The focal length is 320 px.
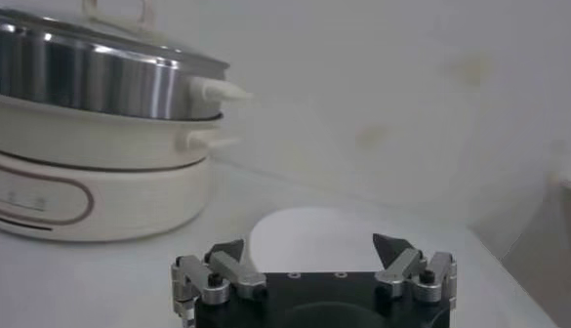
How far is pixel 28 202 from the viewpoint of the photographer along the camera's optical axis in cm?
32.8

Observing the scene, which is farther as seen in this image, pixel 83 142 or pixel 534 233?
pixel 534 233

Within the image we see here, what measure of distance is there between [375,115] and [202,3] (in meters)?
0.455

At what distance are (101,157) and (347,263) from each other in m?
0.318

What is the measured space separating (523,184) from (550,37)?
0.291 meters

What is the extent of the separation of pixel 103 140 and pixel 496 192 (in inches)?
28.44

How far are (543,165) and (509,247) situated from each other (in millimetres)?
189

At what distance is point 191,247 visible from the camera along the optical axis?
0.397m

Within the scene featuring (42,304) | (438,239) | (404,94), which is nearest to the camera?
(42,304)

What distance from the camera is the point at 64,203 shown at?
0.332 m

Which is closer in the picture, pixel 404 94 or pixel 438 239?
pixel 438 239

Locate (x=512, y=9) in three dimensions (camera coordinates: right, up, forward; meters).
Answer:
(0.434, 0.295, 0.597)

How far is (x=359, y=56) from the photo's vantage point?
2.172 feet

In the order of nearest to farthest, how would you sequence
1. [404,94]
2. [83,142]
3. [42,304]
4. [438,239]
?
[42,304], [83,142], [438,239], [404,94]

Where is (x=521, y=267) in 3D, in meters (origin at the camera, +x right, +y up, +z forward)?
(0.525, -0.230, 0.687)

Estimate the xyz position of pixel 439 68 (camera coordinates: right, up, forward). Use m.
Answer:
(0.312, 0.192, 0.639)

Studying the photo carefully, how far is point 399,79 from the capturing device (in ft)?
2.152

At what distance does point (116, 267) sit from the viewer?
33.4 cm

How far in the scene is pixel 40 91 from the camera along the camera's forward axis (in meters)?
0.297

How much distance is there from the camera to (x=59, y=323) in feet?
0.842

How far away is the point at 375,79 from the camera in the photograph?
665 mm

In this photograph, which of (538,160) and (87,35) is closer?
(87,35)

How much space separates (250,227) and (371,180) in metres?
0.338
